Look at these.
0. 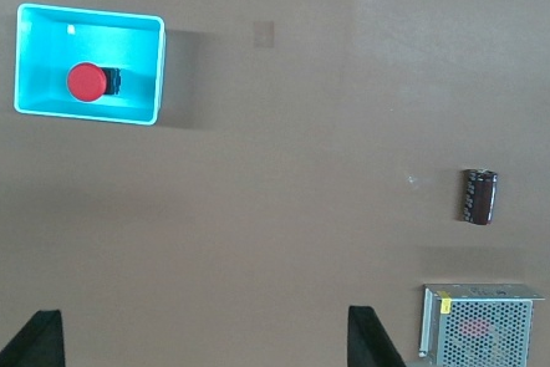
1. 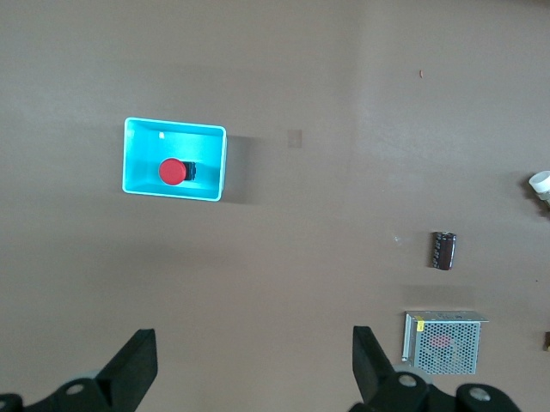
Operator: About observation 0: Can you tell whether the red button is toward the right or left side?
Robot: left
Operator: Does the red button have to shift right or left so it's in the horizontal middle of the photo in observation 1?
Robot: right
